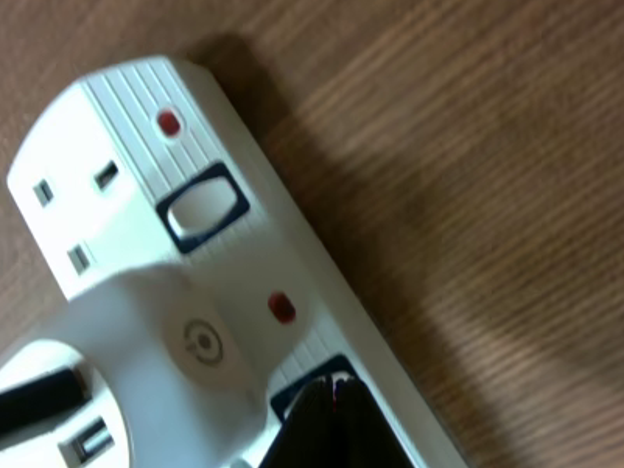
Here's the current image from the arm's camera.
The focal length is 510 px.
So how far away from us is the spot at pixel column 33, row 134 in this picture? Reply in plain English. Maybe 5.7 inches.
Is the spot at pixel column 119, row 426 or is the spot at pixel column 386, row 171 the farther one from the camera? Reply in plain English. The spot at pixel column 386, row 171, I'd say.
Which sits further from the lens, the spot at pixel column 554, row 95 or the spot at pixel column 273, row 50? Reply in plain English. The spot at pixel column 273, row 50 is deeper.
Find the distance between the spot at pixel column 273, row 50 and the spot at pixel column 554, row 95. Reply in plain English. Around 2.9 inches, point to point.
From this vantage point, how far off is the spot at pixel column 143, row 358? Reply in plain English. I'd estimate 3.6 inches.
camera to the spot at pixel column 215, row 66 distance pls
Reply in plain English. The camera is 5.7 inches from the spot at pixel column 215, row 66.
Could you tell me how far apart the spot at pixel column 143, row 358 and the spot at pixel column 33, row 134 really are? Reply in plain English. Somewhere around 3.4 inches.
